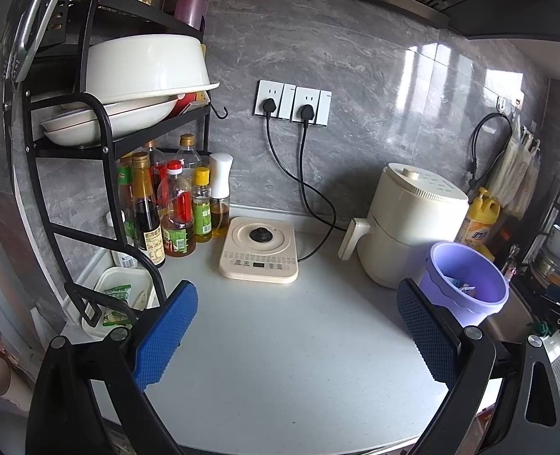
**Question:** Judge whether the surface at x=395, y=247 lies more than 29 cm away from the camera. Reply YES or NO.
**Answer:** YES

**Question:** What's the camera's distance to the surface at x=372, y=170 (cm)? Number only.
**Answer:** 63.0

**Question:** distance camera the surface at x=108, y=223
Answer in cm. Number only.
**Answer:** 41.0

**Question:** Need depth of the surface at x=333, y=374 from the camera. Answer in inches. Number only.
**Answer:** 14.1

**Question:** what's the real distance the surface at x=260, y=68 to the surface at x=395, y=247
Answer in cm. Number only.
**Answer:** 50.4

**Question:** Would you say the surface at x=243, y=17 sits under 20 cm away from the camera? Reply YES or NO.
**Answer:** NO

